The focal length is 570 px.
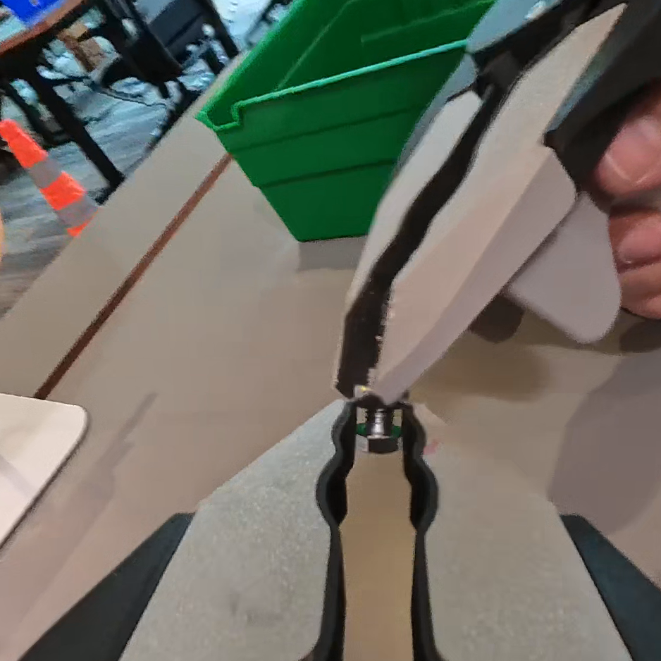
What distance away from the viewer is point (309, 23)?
0.488 metres

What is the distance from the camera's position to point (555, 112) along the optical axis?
13.2cm

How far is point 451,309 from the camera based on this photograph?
0.428 feet

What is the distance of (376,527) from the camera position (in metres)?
0.237

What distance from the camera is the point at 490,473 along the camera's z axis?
0.326 ft

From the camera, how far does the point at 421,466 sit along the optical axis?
10.3cm

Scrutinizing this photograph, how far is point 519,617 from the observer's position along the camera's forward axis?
0.068 meters

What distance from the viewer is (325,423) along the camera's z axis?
11.9cm

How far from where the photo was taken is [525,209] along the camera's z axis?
12.9 cm
